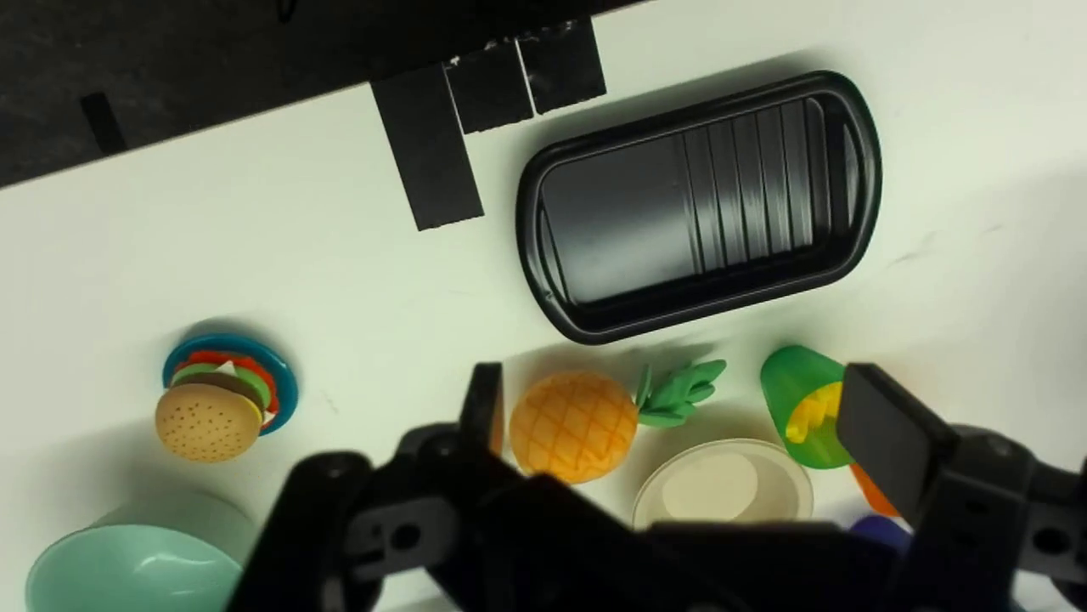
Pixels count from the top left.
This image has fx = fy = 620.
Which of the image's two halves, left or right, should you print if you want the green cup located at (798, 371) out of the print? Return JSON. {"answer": "left"}
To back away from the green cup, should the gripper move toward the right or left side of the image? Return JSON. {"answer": "left"}
